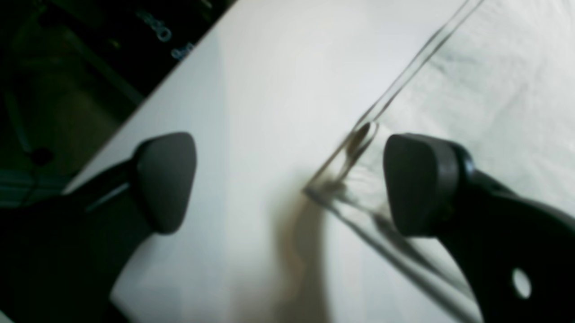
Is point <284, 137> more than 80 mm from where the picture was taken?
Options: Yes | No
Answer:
Yes
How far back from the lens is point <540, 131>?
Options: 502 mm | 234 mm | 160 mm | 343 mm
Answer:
160 mm
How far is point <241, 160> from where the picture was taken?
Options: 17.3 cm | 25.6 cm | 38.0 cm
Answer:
17.3 cm
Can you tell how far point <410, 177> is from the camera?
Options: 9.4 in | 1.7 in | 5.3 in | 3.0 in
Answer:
3.0 in
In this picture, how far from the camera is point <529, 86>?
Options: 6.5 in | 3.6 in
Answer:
6.5 in
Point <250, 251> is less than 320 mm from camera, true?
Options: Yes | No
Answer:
Yes
